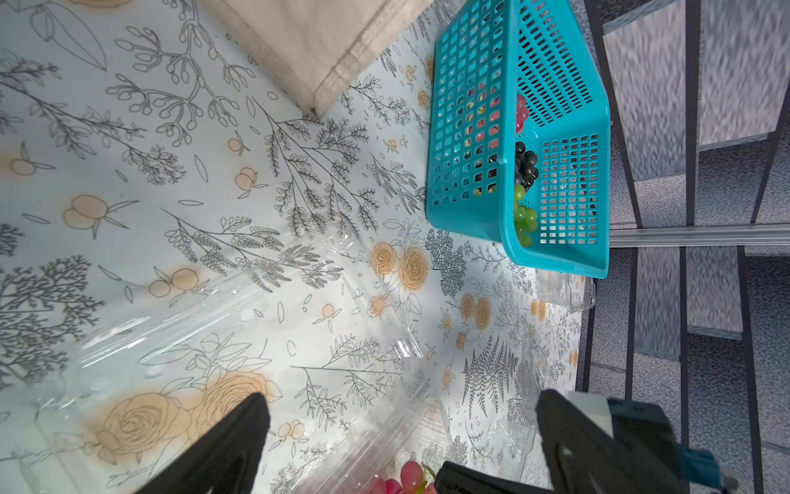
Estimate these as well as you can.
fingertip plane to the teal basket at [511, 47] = 18.6 cm.
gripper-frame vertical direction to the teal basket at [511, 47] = Up.
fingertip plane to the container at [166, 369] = 3.9 cm.
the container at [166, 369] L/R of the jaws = Left.
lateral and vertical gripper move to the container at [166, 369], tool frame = Left: 12.0 cm, down: 3.0 cm.
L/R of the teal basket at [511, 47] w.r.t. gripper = Right.
